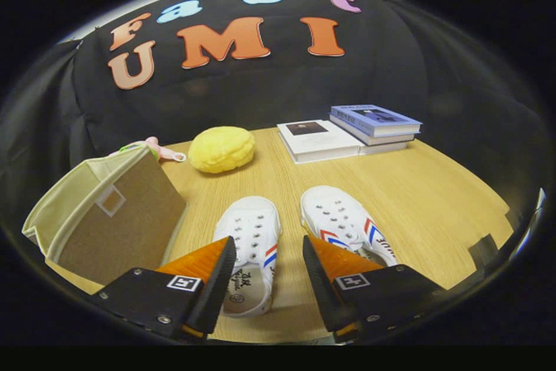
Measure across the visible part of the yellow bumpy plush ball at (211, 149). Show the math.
True span ≈ 14.4 cm
Edge pixels: (188, 149), (253, 149)
Span in the image = 253 − 188 = 65 px
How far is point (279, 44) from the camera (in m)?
0.604
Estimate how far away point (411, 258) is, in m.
0.174
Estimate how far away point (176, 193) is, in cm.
29.6
